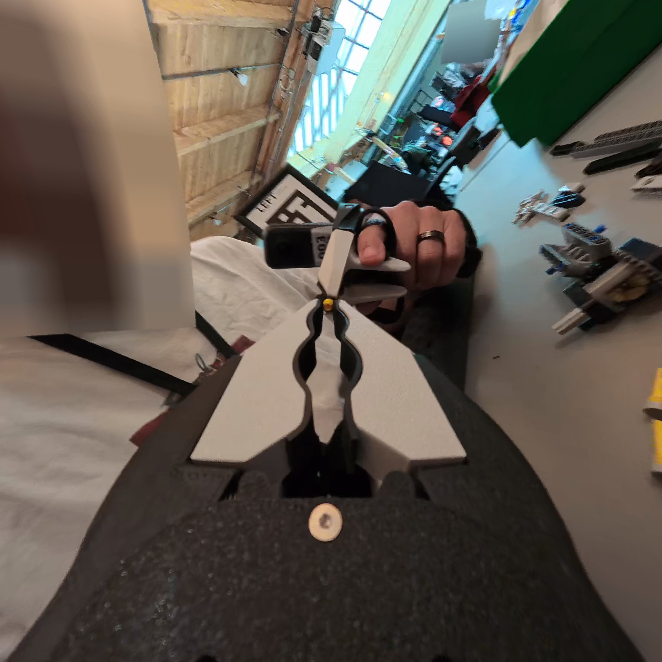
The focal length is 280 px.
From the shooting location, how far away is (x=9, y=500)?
19.5cm

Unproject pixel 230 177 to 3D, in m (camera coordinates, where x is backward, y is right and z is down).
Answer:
(-4.890, -1.764, -2.705)

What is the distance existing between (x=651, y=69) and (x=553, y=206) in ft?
0.567

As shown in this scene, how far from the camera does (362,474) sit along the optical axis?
208 millimetres

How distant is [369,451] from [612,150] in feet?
1.122

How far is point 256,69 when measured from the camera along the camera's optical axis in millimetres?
3905

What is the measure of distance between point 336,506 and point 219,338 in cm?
28.5

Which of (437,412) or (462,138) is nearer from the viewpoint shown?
(437,412)

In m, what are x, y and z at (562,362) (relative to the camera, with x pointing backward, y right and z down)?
(-0.162, 0.134, 0.018)

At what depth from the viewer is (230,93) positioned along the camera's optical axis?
3.801 meters

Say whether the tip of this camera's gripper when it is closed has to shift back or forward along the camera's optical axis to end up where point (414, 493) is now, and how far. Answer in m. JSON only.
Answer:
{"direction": "back", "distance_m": 0.095}

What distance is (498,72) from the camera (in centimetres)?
46.1

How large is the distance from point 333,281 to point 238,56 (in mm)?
4976

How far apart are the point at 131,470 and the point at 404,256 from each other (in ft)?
0.691

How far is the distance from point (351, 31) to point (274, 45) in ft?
5.596

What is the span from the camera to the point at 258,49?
3.723 m

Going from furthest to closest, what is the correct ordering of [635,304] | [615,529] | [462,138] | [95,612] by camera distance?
[462,138] > [635,304] > [615,529] > [95,612]

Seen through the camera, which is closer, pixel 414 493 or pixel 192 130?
pixel 414 493

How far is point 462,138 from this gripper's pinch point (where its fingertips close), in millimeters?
888

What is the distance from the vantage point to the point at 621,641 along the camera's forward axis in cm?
4.0

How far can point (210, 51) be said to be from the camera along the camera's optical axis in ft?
10.389

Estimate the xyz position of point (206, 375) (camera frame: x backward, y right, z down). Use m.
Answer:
(-0.284, -0.128, 0.046)

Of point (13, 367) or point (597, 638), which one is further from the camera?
point (13, 367)

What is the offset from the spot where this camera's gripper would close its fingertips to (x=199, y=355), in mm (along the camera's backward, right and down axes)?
(-141, -138, 41)

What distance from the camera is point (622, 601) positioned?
9.1 cm

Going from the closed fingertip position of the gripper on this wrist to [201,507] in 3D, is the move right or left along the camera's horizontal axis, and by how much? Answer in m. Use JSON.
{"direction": "left", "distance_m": 0.025}

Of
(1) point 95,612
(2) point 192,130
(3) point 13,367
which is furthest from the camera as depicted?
(2) point 192,130
